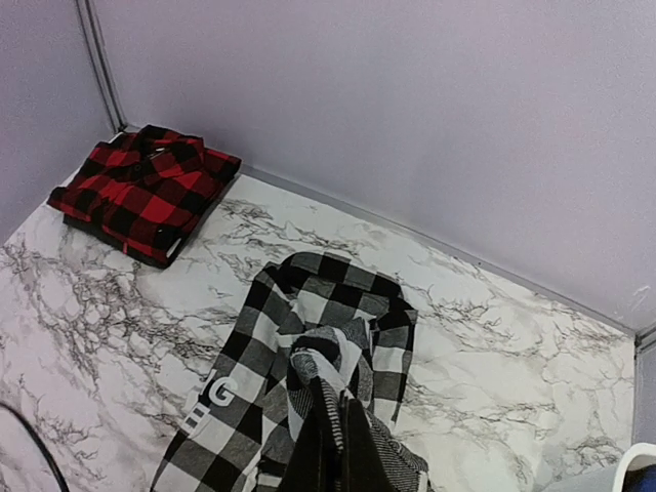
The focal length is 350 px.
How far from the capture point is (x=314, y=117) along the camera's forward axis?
490mm

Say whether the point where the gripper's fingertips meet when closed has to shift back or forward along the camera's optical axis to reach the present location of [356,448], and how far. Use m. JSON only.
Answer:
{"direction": "back", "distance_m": 0.026}

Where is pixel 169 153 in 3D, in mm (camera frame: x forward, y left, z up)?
(505, 233, 140)

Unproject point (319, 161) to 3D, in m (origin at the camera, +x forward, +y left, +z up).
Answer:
(0.547, 0.000, 0.129)

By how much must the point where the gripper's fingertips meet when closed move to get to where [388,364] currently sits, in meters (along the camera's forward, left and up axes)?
(0.302, -0.081, -0.091)

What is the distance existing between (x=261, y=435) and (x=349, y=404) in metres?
0.301

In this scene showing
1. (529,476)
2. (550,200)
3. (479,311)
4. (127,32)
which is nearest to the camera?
(529,476)

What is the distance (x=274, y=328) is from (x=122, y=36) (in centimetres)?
60.0

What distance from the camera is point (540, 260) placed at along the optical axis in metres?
0.476

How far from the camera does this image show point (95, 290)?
0.443 meters

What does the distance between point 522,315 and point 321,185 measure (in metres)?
0.383

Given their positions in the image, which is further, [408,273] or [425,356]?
[408,273]

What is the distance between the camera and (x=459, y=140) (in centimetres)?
41.3

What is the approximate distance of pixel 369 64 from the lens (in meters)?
0.394

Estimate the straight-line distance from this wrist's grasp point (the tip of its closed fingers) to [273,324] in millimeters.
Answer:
333

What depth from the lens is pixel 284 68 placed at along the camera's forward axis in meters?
0.449

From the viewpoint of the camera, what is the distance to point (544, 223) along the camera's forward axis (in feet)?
1.414

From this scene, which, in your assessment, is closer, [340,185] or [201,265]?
[201,265]

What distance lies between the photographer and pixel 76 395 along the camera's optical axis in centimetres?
34.9

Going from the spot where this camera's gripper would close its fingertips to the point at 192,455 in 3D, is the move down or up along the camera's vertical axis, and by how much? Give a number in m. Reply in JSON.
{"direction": "down", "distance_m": 0.170}

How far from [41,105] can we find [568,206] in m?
0.912

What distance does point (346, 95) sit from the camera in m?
0.441

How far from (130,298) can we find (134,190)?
0.511 feet

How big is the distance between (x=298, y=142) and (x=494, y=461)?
1.734ft

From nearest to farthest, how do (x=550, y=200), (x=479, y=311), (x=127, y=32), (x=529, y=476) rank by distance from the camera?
1. (x=529, y=476)
2. (x=550, y=200)
3. (x=479, y=311)
4. (x=127, y=32)

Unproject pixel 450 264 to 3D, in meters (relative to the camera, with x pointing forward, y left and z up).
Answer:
(0.511, -0.199, -0.033)

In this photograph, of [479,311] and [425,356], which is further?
[479,311]
